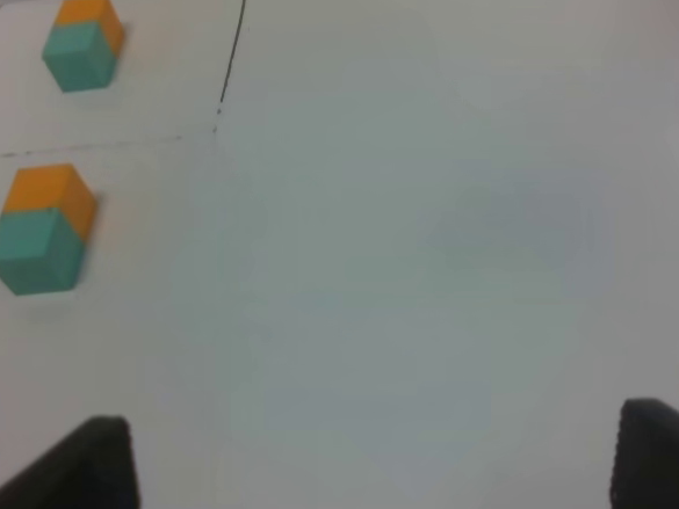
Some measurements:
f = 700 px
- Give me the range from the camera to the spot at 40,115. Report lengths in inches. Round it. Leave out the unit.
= 23
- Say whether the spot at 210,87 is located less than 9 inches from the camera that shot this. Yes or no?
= No.
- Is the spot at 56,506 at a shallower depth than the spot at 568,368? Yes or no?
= Yes.
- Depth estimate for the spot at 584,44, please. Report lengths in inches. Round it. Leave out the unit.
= 22
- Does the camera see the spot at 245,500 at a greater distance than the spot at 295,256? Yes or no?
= No.
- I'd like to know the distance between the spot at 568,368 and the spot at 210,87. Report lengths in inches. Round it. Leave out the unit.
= 14
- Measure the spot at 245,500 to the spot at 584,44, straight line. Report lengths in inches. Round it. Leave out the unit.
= 16
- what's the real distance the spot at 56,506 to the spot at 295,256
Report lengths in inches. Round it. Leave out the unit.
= 14
